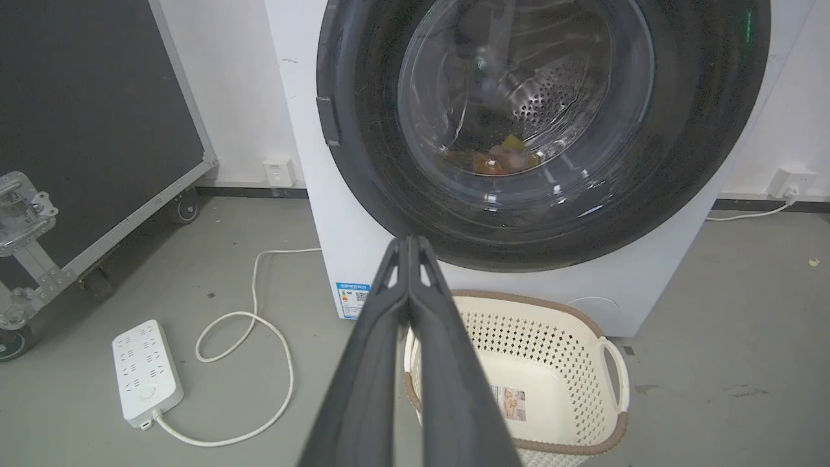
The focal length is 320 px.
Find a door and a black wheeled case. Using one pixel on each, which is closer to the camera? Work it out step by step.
Door: pixel (369, 168), depth ≈ 43.8 cm
Black wheeled case: pixel (96, 142), depth ≈ 71.5 cm
Comparison: 43.8 < 71.5
Answer: door
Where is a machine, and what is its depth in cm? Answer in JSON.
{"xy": [364, 259], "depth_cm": 57.5}
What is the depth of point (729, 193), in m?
0.965
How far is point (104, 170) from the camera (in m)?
0.737
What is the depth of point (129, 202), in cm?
81.4
